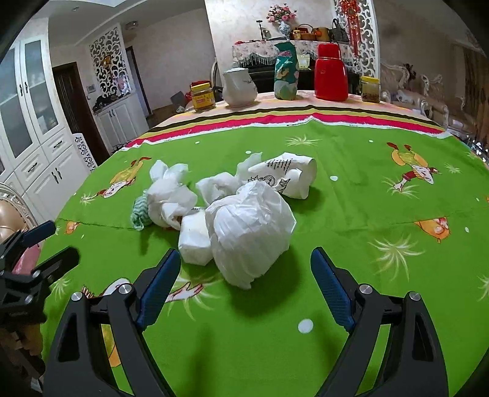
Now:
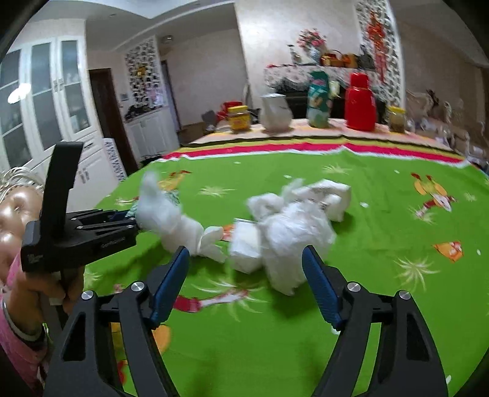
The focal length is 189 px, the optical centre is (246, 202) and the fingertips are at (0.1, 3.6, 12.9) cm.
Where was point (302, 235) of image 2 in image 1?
[253, 225]
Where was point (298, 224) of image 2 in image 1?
[248, 211]
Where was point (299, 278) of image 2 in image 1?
[250, 271]
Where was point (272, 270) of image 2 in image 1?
[220, 263]
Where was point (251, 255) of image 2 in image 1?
[203, 245]
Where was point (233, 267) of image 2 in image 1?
[185, 260]
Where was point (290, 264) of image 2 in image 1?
[239, 257]
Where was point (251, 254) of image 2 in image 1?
[204, 244]
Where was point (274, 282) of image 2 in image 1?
[225, 275]
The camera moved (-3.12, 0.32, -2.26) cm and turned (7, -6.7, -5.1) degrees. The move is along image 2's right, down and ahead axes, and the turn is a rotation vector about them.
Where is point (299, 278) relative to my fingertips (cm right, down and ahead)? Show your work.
Same point in image 1: (250, 271)
Lens distortion: too large to triangulate
Depth by eye ≈ 14.9 cm
Right of the camera ≈ 4.6 cm
Down from the camera ≈ 6.7 cm
Offset = (right, down, depth) − fingertips = (4.6, 6.7, 14.9) − (0.1, 3.6, 12.9) = (4.5, 3.1, 2.0) cm
Between the fingers? no
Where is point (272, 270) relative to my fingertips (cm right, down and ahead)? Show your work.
Same point in image 1: (220, 263)
Lens distortion: too large to triangulate
Depth by eye ≈ 15.3 cm
Right of the camera ≈ 2.3 cm
Down from the camera ≈ 5.9 cm
Offset = (right, down, depth) − fingertips = (2.3, 5.9, 15.3) − (0.1, 3.6, 12.9) = (2.2, 2.3, 2.4) cm
Between the fingers? no
